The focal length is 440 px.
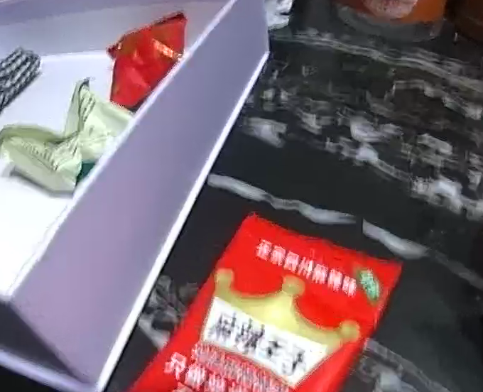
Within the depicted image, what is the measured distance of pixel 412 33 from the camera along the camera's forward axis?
0.894 ft

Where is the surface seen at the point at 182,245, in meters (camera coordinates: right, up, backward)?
(-0.022, -0.019, -0.166)

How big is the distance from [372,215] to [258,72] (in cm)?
12.2

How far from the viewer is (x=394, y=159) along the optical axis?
0.192 metres

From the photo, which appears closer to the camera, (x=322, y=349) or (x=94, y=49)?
(x=322, y=349)

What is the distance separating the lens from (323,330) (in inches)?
4.96

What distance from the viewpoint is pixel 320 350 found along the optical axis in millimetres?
121

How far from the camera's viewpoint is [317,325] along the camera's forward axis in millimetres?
127

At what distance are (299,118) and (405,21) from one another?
12.7 centimetres

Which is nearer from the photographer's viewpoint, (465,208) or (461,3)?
(465,208)

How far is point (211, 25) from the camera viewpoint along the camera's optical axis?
17.4cm

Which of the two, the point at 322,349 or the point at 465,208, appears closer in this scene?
the point at 322,349

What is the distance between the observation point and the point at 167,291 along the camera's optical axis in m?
0.151

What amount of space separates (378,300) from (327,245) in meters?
0.029

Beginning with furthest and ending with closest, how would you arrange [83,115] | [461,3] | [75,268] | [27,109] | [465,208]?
1. [461,3]
2. [27,109]
3. [83,115]
4. [465,208]
5. [75,268]

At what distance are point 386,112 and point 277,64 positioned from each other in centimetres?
7.6

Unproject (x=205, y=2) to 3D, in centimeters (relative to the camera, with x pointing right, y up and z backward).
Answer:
(-2.0, 12.0, -25.1)

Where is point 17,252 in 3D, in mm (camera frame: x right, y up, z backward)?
(-94, -21, -166)

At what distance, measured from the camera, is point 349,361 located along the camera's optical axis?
0.120 metres

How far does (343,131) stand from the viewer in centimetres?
20.8

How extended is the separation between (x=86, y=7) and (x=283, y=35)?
0.135 metres

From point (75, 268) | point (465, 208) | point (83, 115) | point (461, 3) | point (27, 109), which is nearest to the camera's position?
point (75, 268)

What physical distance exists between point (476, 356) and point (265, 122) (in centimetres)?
14.4
